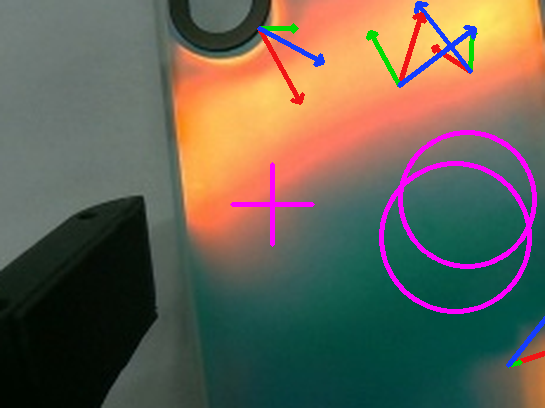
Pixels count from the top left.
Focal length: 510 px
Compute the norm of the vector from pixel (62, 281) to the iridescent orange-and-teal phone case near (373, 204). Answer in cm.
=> 5.9 cm
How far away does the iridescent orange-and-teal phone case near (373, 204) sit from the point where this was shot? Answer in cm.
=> 10.2 cm
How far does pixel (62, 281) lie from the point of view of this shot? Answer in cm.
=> 6.8 cm
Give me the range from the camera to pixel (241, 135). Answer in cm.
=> 10.6 cm
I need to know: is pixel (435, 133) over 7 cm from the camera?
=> yes
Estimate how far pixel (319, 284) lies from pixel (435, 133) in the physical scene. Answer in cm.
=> 3.9 cm
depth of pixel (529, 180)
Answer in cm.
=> 9.8 cm
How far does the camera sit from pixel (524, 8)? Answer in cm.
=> 9.7 cm
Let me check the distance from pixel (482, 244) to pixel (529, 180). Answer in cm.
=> 1.6 cm
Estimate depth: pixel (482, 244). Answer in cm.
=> 9.9 cm
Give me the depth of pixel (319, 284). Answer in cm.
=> 10.4 cm
